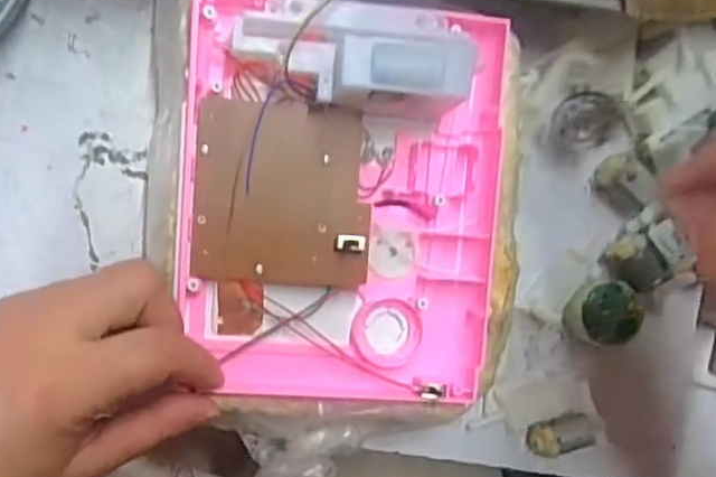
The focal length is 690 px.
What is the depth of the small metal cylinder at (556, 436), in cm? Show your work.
Edge pixels: (526, 445), (596, 425)
Physical size ≈ 3.7 cm
Apparent size = √((596 - 526)² + (445 - 425)²) = 73 px
Distance from the camera = focal length × physical size / apparent size = 690 × 3.7 / 73 = 35.0 cm
